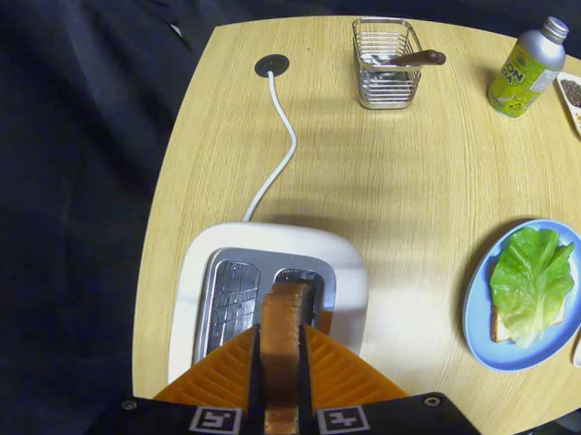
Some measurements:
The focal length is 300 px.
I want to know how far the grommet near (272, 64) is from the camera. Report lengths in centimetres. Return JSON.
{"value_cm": 41.9}

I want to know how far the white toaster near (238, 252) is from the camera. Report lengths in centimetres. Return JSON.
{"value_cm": 19.6}

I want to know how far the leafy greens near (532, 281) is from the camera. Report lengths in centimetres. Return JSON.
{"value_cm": 25.0}

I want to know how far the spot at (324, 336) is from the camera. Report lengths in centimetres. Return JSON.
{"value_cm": 13.0}

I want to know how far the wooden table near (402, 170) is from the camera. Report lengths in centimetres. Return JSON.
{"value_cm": 34.2}

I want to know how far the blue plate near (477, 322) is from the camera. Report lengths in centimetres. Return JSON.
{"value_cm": 27.2}

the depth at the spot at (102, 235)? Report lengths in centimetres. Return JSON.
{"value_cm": 58.9}

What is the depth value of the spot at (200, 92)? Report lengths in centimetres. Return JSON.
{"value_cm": 44.0}

